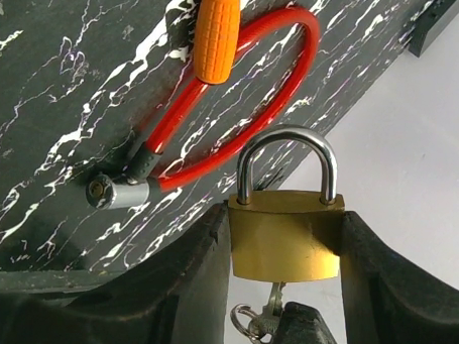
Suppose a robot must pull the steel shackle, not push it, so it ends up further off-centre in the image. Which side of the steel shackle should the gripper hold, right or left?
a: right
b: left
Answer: a: right
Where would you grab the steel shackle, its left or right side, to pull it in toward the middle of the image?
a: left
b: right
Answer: a: left
